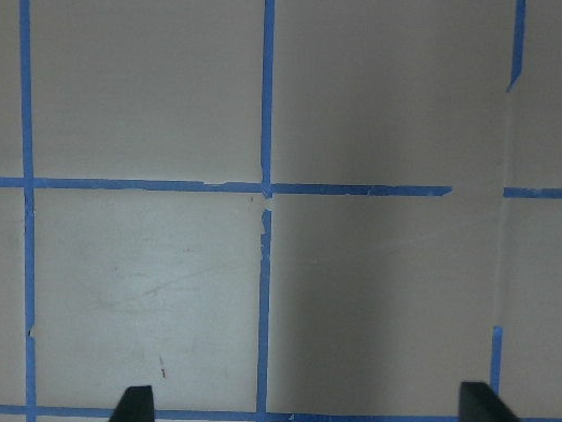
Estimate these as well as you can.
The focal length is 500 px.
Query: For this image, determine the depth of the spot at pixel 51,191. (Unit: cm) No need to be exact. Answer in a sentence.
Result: Looking through the camera, the spot at pixel 51,191 is about 49 cm away.
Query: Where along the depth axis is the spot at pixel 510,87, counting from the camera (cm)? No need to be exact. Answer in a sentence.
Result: The camera sees the spot at pixel 510,87 at a depth of 49 cm.
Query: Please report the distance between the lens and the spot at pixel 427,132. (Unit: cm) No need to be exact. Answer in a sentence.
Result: The scene depth at the spot at pixel 427,132 is 49 cm.
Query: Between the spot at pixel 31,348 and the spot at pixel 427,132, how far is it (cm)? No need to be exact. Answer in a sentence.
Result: The distance separating the spot at pixel 427,132 and the spot at pixel 31,348 is roughly 46 cm.
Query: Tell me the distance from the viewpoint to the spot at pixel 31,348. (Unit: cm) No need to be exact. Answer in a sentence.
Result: The distance between the lens and the spot at pixel 31,348 is 50 cm.
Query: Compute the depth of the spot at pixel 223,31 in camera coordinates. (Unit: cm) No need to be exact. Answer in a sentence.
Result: The z-distance from the camera to the spot at pixel 223,31 is 48 cm.
